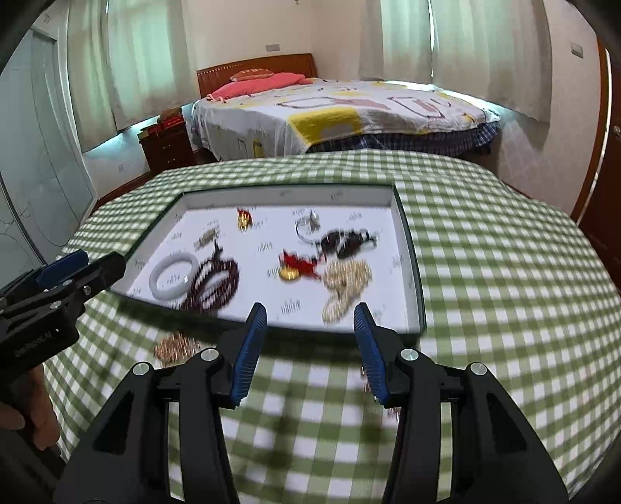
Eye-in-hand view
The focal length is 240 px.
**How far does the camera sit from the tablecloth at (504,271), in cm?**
21.2 cm from the camera.

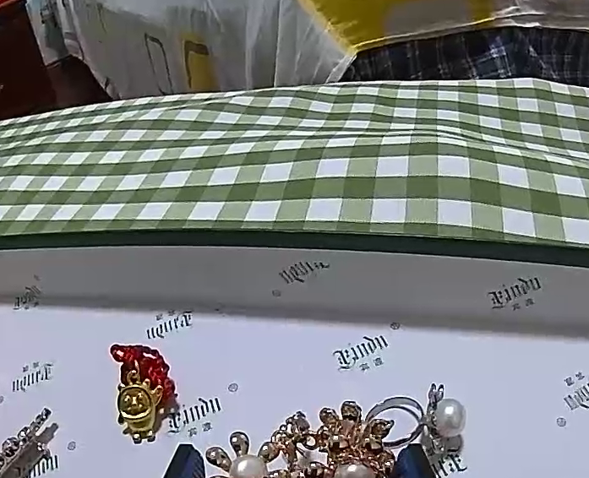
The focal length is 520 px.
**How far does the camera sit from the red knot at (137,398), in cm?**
15.6 cm from the camera.

